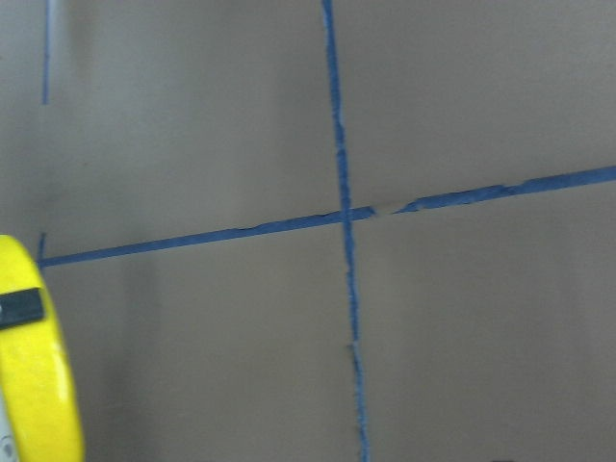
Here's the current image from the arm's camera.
**Along the viewing direction, how far away is the point at (341, 103)?**
39.6 cm

**Along the viewing direction, how far away is the point at (43, 83)?**
58.5 cm

**Along the viewing direction, how far away is the point at (440, 420)?**
33.3 cm

